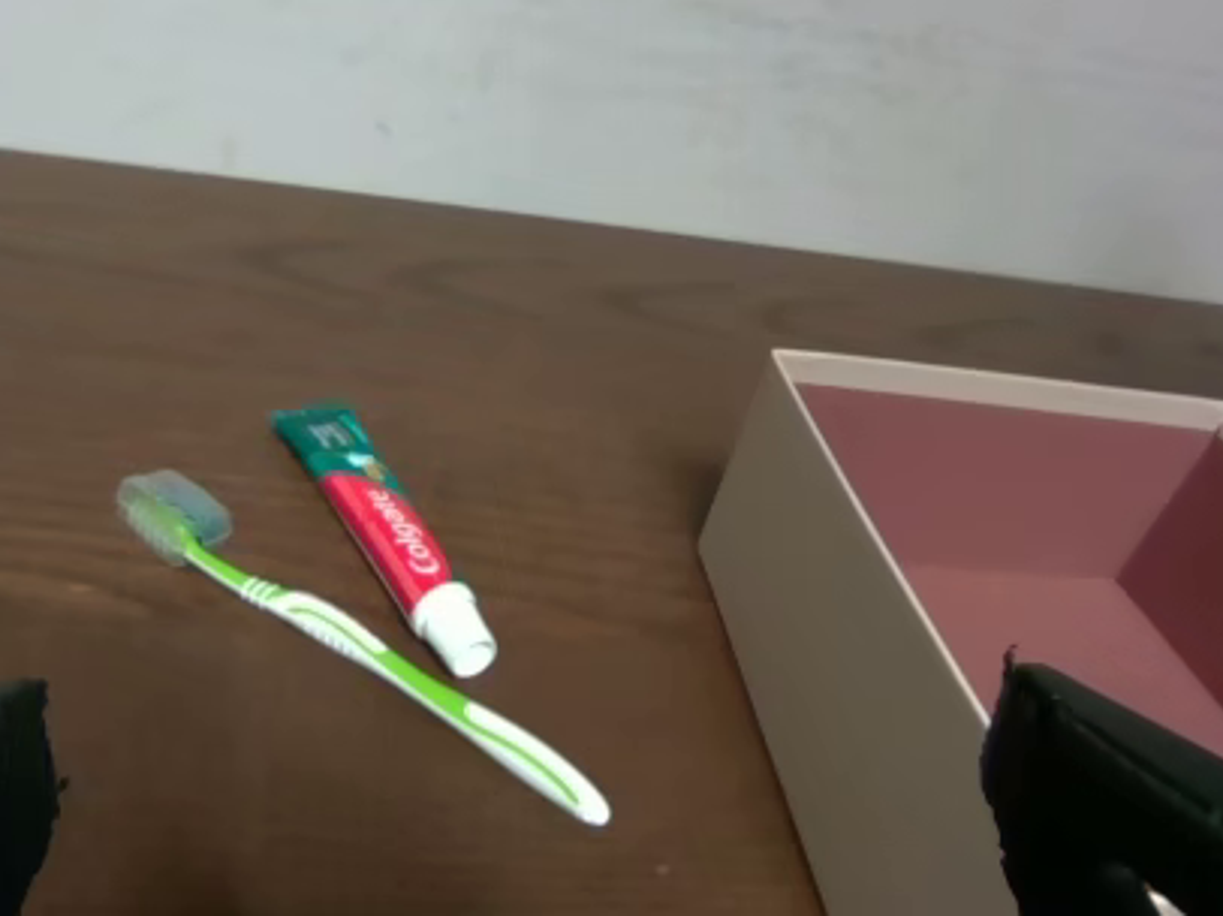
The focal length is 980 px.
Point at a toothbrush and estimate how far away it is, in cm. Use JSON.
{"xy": [176, 513], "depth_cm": 32.6}
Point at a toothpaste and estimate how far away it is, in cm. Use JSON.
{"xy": [323, 435], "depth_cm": 37.6}
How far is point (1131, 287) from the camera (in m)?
0.693
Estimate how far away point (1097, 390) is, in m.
0.356
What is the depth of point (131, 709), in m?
0.276
